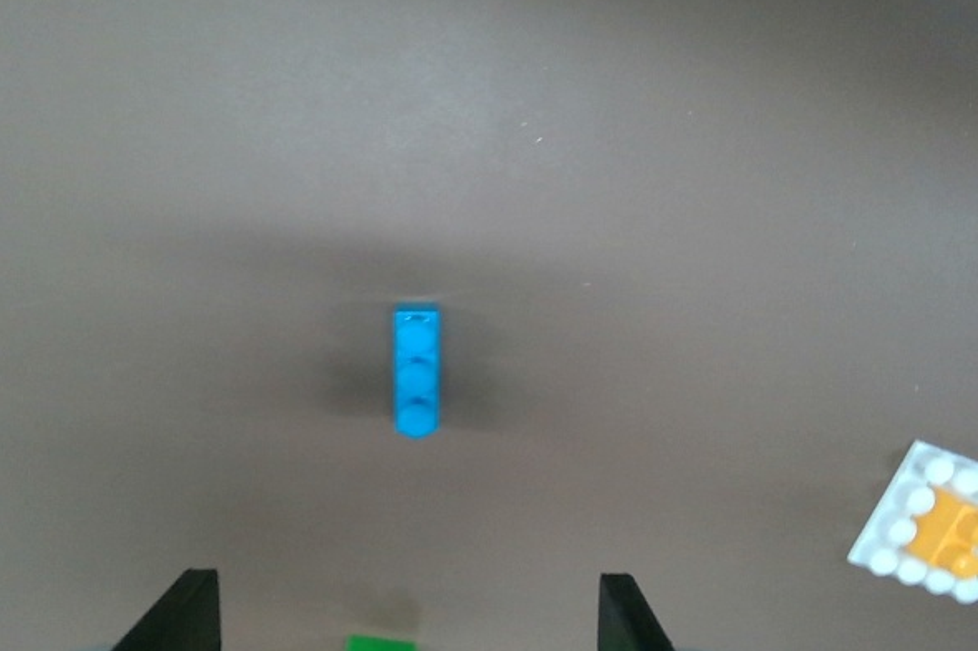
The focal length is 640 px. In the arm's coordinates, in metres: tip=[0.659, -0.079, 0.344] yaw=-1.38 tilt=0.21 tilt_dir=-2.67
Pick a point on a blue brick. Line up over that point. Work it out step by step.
Blue brick: pixel (416, 320)
Spot straight below the gripper: (411, 294)
Gap right in the image ≈ 0.003 m
Gap up in the image ≈ -0.010 m
Image right, in the arm's axes = (cos(yaw), sin(yaw)) = (cos(-1.38), sin(-1.38)) = (0.190, -0.982)
Image up, in the arm's axes = (-sin(yaw), cos(yaw)) = (0.982, 0.190)
Move = gap right · image right + gap up · image up = 0.003 · (0.190, -0.982) + (-0.010) · (0.982, 0.190) = (-0.009, -0.005) m
Goal = tip + move = (0.659, -0.079) + (-0.009, -0.005) = (0.650, -0.084) m
Distance to move = √((-0.009)² + (-0.005)²) = 0.010 m
Lined up already (within 0.02 m)? 0.010 < 0.02, so yes
